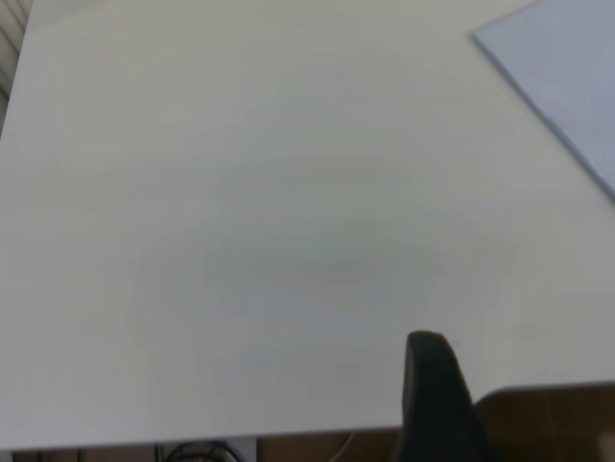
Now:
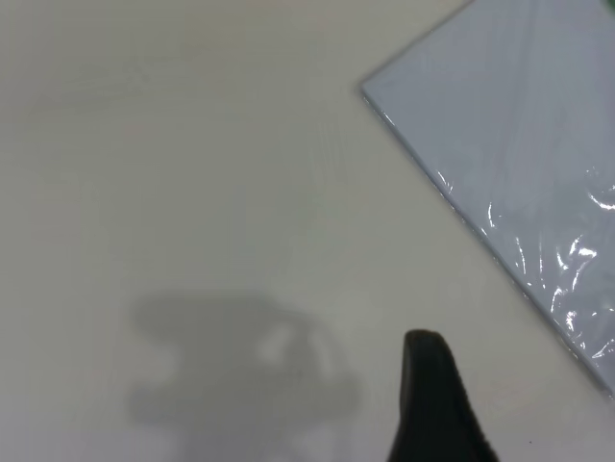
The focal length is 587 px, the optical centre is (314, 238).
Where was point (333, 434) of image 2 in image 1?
[420, 265]
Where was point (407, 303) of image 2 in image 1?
[496, 180]
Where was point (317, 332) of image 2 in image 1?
[416, 191]
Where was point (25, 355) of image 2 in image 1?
[197, 174]
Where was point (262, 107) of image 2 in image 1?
[395, 41]
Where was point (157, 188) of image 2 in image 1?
[309, 83]
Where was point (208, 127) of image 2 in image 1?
[352, 50]
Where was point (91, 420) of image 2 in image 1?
[234, 223]
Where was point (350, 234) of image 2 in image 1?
[452, 127]
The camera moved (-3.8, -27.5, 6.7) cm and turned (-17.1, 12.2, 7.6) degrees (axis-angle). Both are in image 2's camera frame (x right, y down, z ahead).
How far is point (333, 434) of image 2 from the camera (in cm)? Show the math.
Same point in image 1: (420, 265)
Lens distortion: small
With the camera's turn undone = (420, 265) rotated by (17.1, -12.2, -7.6) degrees = (286, 81)
Parallax in y = 81 − 434 = -353 px
Pixels from centre = 81 − 238 = -157 px
Depth = (focal length × move down − pixels from centre × move ahead) ÷ parallax = (587 × (-27.5) − (-157) × 6.7) ÷ (-353) = (-16142.5 − (-1051.9)) ÷ (-353) = -15090.6 ÷ (-353) = 42.7 cm
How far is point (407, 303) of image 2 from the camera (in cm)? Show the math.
Same point in image 1: (496, 180)
Lens distortion: small
With the camera's turn undone = (496, 180) rotated by (17.1, -12.2, -7.6) degrees = (353, -19)
Parallax in y = -19 − 303 = -322 px
Pixels from centre = -19 − 238 = -257 px
Depth = (focal length × move down − pixels from centre × move ahead) ÷ parallax = (587 × (-27.5) − (-257) × 6.7) ÷ (-322) = (-16142.5 − (-1721.9)) ÷ (-322) = -14420.6 ÷ (-322) = 44.8 cm
